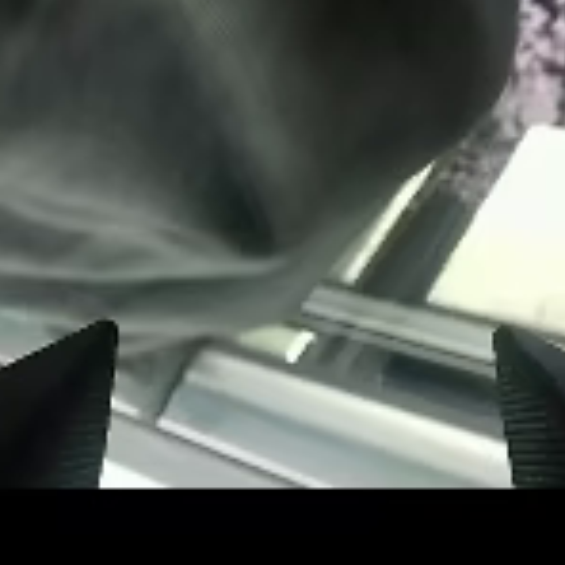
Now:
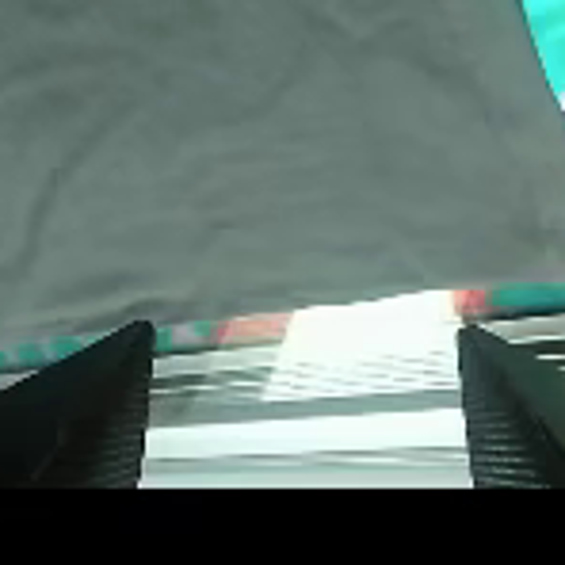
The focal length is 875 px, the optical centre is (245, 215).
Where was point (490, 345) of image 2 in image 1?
on the gripper
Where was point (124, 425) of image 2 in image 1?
on the gripper
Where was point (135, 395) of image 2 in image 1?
on the gripper
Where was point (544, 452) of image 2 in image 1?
on the gripper
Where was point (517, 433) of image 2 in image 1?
on the gripper
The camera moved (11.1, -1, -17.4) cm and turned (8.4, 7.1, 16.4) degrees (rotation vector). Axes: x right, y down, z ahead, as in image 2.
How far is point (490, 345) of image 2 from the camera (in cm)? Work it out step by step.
Match in image 1: it moves with the camera, so can't triangulate
Estimated depth ≈ 15.8 cm
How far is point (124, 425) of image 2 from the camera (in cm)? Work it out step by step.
Match in image 1: it moves with the camera, so can't triangulate
Estimated depth ≈ 15.2 cm
